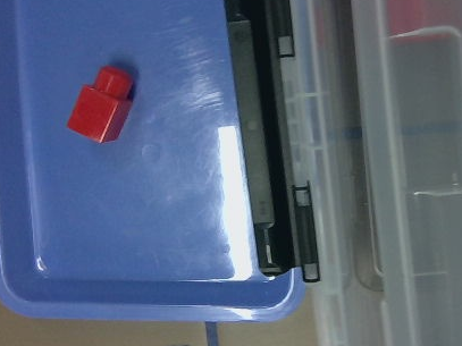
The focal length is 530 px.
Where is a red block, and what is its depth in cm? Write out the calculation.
Pixel: (102, 107)
Edges: (89, 137), (118, 68)
Size in pixels = sqrt((118 - 89)**2 + (137 - 68)**2) = 75 px
Real size ~ 6.0 cm
Distance from the camera = focal length * real size / size in pixels = 530 * 6.0 / 75 = 42.4 cm
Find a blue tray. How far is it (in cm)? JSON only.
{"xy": [129, 227], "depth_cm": 45.9}
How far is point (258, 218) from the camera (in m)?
0.304
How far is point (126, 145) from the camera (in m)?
0.448
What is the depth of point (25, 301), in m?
0.449
